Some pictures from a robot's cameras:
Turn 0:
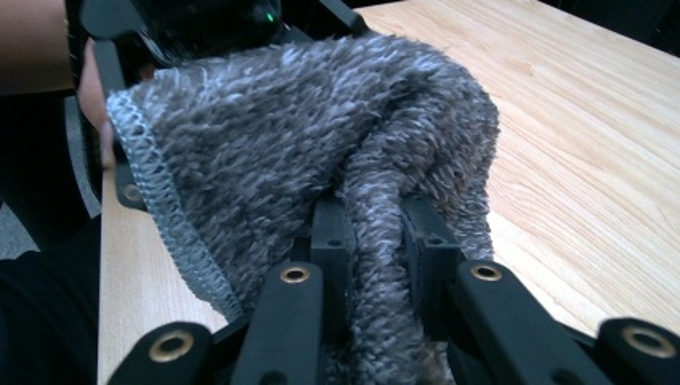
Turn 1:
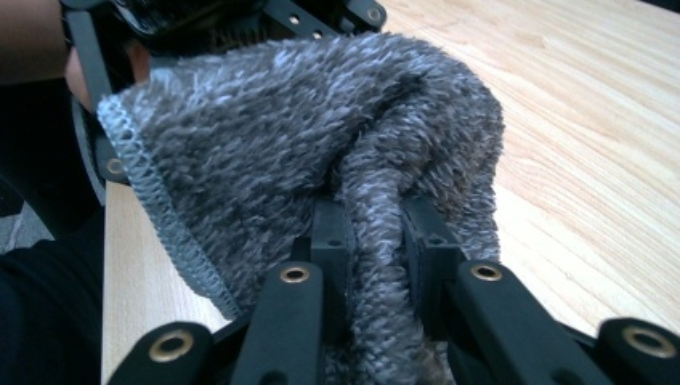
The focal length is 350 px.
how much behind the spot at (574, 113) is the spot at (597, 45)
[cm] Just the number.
7.1

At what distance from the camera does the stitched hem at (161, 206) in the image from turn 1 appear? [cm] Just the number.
7.4

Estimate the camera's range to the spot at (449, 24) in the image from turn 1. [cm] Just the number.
39.5

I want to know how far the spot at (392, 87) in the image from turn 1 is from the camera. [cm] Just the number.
9.1

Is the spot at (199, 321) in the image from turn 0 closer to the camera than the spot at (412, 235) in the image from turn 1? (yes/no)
No

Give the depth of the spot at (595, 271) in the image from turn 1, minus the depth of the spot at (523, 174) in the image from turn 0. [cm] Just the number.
-7.8

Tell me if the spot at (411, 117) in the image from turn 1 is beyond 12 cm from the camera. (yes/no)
No

